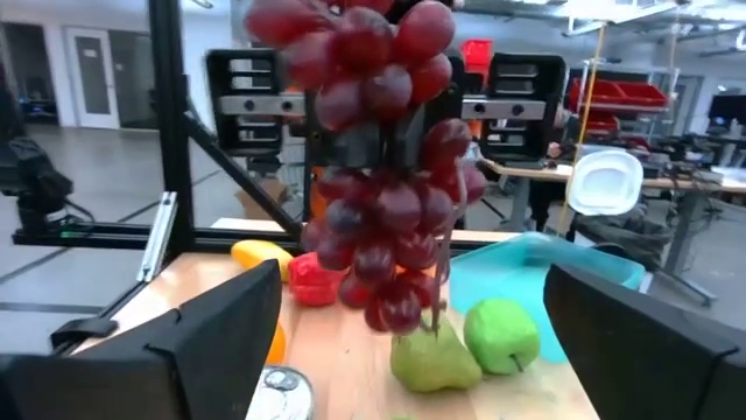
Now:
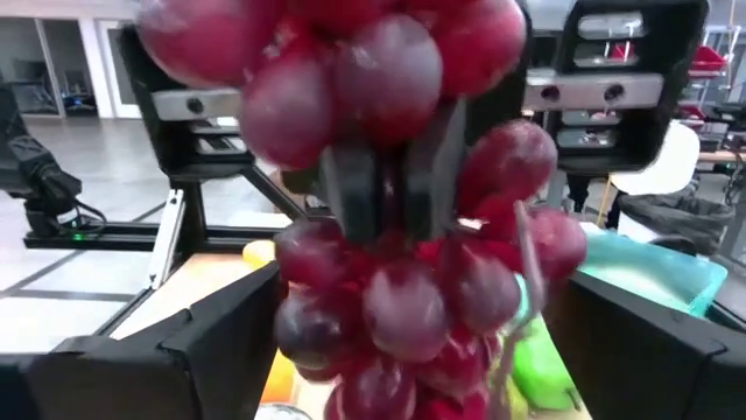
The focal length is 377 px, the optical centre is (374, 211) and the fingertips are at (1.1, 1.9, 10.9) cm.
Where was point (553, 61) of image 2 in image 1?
[482, 89]
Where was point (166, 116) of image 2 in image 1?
[229, 111]
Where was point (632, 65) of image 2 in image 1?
[530, 95]
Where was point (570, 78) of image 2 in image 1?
[492, 100]
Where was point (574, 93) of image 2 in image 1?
[494, 109]
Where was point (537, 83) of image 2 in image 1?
[470, 101]
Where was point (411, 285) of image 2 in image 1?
[402, 191]
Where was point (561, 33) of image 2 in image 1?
[487, 73]
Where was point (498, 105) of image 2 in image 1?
[443, 110]
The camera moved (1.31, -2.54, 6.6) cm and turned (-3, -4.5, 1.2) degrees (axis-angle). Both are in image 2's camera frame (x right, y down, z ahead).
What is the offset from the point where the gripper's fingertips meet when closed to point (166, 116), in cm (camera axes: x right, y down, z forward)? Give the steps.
Same point in image 1: (229, 111)
Lens distortion: small
With the camera's turn undone = (229, 111) rotated by (3, 4.5, -1.2) degrees = (258, 95)
Parallax in x = 258 - 166 = 92 px
Pixels from centre = 258 - 374 = -116 px
Depth = (focal length · move right - pixels from centre · move ahead) / parallax = (377 · 1.31 - (-116) · 6.6) / 92 = (493.87 - (-765.6)) / 92 = 1259.47 / 92 = 13.7 cm
Right of the camera = (x - centre x) · depth / focal length = (166 - 374) · 13.7 / 377 = -7.6 cm
Down from the camera = (y - centre y) · depth / focal length = (116 - 211) · 13.7 / 377 = -3.5 cm
From the fingertips = (right, down, depth) - fingertips = (-7.6, -3.5, 13.7) - (1.1, 1.9, 10.9) = (-8.7, -5.4, 2.8) cm
Is that point where the fingertips would close? no
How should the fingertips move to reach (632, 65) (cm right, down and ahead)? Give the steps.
Same point in image 1: (530, 95)
Lens distortion: small
With the camera's turn undone = (530, 95) rotated by (3, 4.5, -1.2) degrees = (566, 64)
Parallax in x = 566 - 632 = -66 px
Pixels from centre = 566 - 374 = 192 px
Depth = (focal length · move right - pixels from centre · move ahead) / parallax = (377 · 1.31 - 192 · 6.6) / (-66) = (493.87 - 1267.2) / (-66) = -773.33 / (-66) = 11.7 cm
Right of the camera = (x - centre x) · depth / focal length = (632 - 374) · 11.7 / 377 = 8.0 cm
Down from the camera = (y - centre y) · depth / focal length = (65 - 211) · 11.7 / 377 = -4.5 cm
From the fingertips = (right, down, depth) - fingertips = (8.0, -4.5, 11.7) - (1.1, 1.9, 10.9) = (6.9, -6.4, 0.8) cm
Is that point where the fingertips would close? no
